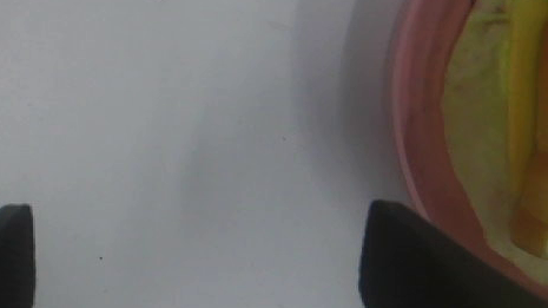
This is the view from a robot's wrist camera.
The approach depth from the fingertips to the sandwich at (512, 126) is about 4.5in.
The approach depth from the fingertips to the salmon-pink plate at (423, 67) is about 5.7in.
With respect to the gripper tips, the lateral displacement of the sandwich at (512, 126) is 5.0in to the right.
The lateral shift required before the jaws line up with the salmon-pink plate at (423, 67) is 4.0in to the right.
